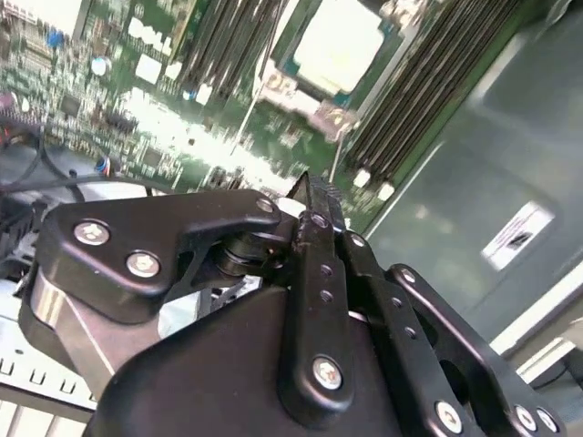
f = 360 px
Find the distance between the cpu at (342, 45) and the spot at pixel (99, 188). It's about 0.200 m.
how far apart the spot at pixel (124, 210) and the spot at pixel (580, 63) That's roughly 0.215 m.
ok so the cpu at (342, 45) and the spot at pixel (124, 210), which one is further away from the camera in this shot That would be the cpu at (342, 45).
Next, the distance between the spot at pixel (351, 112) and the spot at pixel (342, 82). My estimate is 0.021 m.
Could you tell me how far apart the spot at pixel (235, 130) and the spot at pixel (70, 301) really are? I get 0.192 m.
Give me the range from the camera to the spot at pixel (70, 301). Looks like 0.068 m.
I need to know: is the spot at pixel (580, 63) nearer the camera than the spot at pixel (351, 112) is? yes
